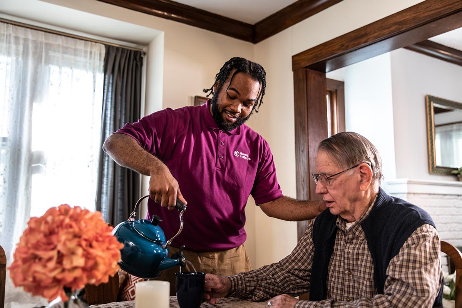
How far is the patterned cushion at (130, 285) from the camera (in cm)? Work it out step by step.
Edge pixels: (121, 270), (121, 301)
Actual span ≈ 19.3 cm
Span in pixels = 301 − 270 = 31 px
Focal length ≈ 420 px
Distance = focal length × actual span / span in pixels = 420 × 19.3 / 31 = 261.5 cm
